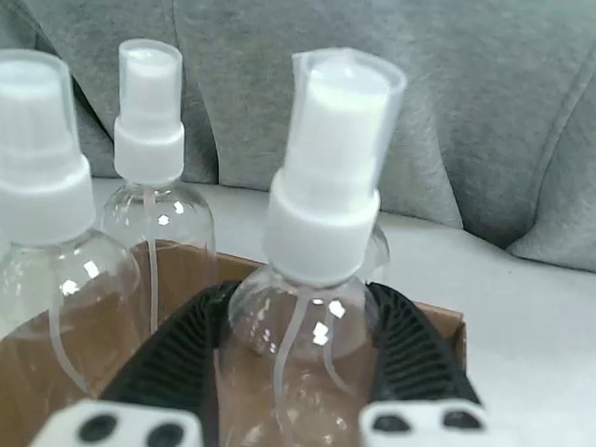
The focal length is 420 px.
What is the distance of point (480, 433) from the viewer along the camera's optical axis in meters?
0.07

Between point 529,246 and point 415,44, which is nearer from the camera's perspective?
point 415,44

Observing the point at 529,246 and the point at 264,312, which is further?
the point at 529,246

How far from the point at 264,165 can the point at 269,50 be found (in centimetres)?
11.0

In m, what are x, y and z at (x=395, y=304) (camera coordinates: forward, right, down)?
(0.115, 0.025, 0.022)

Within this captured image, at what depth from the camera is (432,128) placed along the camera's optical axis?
12.66 inches

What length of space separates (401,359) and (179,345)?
5.2cm

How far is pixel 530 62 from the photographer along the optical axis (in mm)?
270

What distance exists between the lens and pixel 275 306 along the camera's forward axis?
103 millimetres

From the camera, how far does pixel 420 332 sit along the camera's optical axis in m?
0.10

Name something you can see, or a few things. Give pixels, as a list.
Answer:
- clear glossy plastic bottle [298,363]

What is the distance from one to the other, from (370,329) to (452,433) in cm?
3.8

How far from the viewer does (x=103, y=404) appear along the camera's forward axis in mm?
78

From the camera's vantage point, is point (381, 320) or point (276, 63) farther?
point (276, 63)

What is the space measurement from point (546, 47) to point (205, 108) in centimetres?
26.9

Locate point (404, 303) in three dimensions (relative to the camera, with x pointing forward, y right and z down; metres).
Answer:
(0.114, 0.027, 0.022)

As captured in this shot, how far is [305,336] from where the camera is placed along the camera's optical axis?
0.10 meters

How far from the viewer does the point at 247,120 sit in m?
0.37
